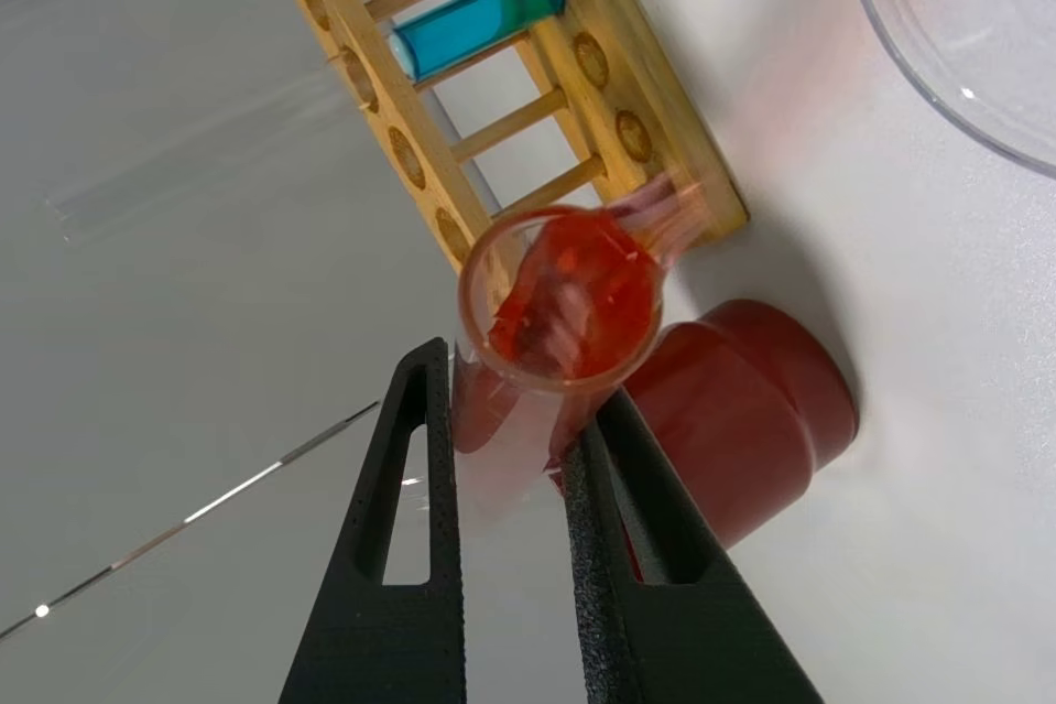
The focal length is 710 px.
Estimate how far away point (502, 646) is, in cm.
45.8
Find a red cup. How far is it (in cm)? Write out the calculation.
Position in the image: (738, 389)
Edges: (690, 322), (803, 492)
Span in pixels = √((803 - 690)² + (492 - 322)²) = 204 px
Actual span ≈ 6.9 cm
Depth = focal length × actual span / span in pixels = 710 × 6.9 / 204 = 24.0 cm
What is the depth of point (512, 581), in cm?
45.6
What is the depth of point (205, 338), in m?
0.416
